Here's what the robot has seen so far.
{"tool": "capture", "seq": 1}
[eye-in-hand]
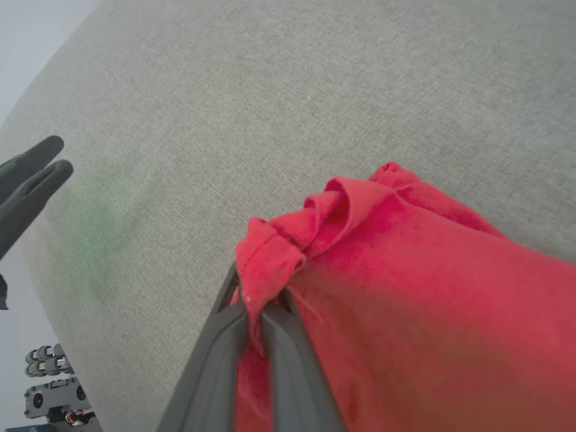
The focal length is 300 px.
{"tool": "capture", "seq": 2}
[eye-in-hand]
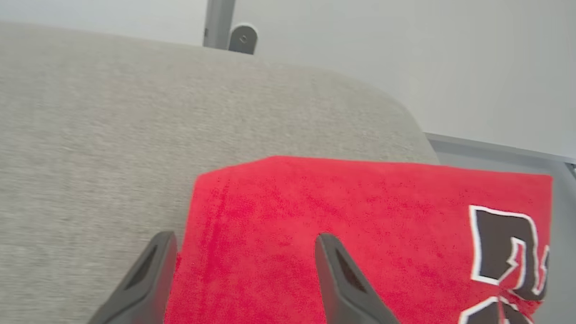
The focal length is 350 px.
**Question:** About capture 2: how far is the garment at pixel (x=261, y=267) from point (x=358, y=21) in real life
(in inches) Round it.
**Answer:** ~23 inches.

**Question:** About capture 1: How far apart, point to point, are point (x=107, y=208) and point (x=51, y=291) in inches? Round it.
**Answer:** ~4 inches.

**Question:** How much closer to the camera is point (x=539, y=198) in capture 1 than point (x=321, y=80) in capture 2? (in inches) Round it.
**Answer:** 9 inches.

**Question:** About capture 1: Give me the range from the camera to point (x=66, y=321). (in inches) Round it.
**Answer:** ~9 inches.

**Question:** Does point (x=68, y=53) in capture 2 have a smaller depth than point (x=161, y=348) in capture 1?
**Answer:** No.

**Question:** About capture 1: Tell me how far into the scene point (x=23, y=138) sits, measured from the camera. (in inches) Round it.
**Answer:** ~12 inches.

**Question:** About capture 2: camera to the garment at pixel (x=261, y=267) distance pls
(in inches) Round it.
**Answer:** ~7 inches.

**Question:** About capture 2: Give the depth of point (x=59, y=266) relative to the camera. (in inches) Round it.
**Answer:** ~7 inches.

